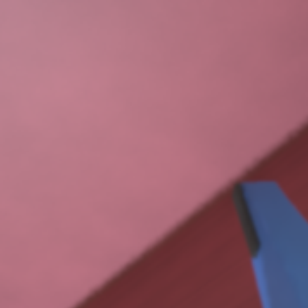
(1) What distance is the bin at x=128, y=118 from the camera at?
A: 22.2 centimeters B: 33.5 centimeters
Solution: A: 22.2 centimeters
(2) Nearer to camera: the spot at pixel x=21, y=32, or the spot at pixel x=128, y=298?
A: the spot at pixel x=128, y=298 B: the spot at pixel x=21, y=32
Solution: B: the spot at pixel x=21, y=32
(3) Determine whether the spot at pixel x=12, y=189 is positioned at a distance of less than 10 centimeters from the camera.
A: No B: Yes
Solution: A: No
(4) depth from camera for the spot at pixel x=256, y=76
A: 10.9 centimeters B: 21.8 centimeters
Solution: B: 21.8 centimeters
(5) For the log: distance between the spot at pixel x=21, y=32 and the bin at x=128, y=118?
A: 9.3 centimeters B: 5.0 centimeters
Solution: B: 5.0 centimeters
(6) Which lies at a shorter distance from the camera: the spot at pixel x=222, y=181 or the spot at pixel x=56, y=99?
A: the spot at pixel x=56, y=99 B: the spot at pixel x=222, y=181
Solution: A: the spot at pixel x=56, y=99
